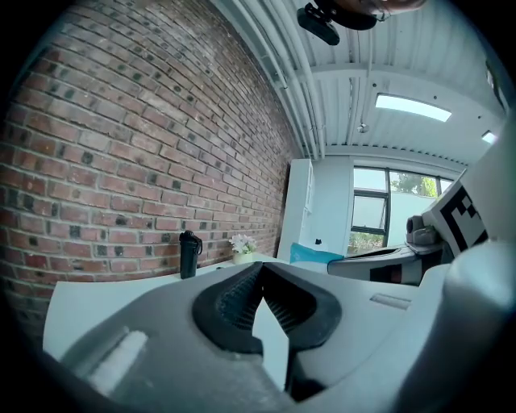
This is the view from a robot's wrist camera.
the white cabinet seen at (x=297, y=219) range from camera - 141 cm
